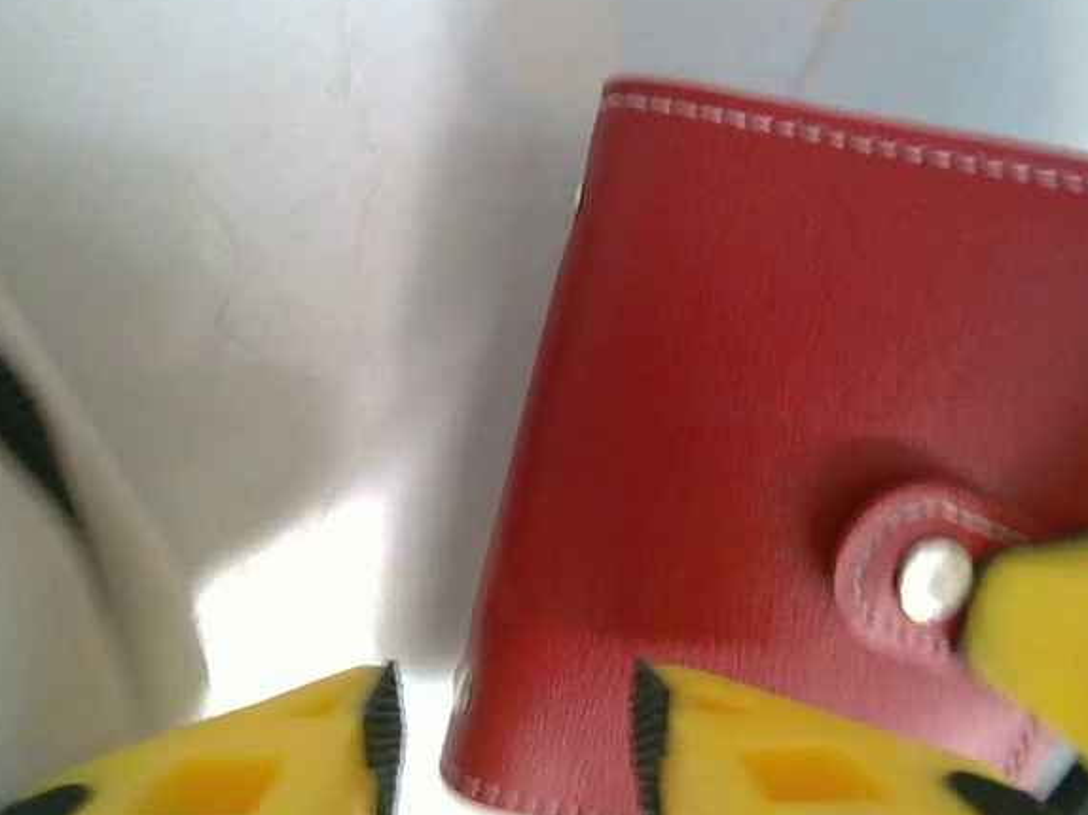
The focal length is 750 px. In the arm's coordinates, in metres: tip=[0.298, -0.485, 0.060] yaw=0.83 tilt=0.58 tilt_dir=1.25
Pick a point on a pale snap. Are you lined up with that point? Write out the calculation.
Pale snap: pixel (929, 579)
Going straight down, the gripper lands at: (465, 654)
Gap right in the image ≈ 0.044 m
Gap up in the image ≈ 0.016 m
Image right, in the arm's axes = (cos(yaw), sin(yaw)) = (cos(0.83), sin(0.83)) = (0.675, 0.738)
Image up, in the arm's axes = (-sin(yaw), cos(yaw)) = (-0.738, 0.675)
Move = gap right × image right + gap up × image up = 0.044 × (0.675, 0.738) + 0.016 × (-0.738, 0.675) = (0.018, 0.043) m
New position = tip + move = (0.298, -0.485) + (0.018, 0.043) = (0.316, -0.442) m
Distance to move = √(0.018² + 0.043²) = 0.047 m
Lined up (within 0.02 m)? 0.047 ≥ 0.02, so no
